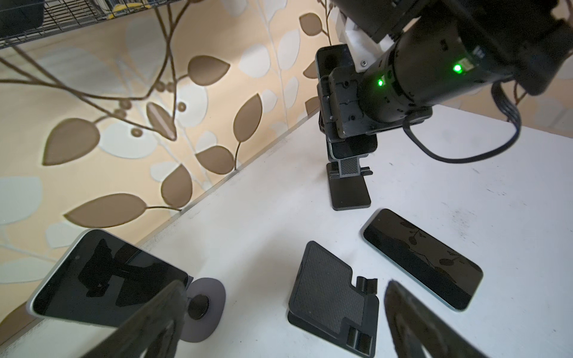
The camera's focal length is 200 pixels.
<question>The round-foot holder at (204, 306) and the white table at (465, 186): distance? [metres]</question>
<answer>Best guess: 0.48 meters.</answer>
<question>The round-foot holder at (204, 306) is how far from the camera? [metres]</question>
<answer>Estimated at 0.31 meters.</answer>
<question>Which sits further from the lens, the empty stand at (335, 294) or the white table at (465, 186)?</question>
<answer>The white table is further away.</answer>
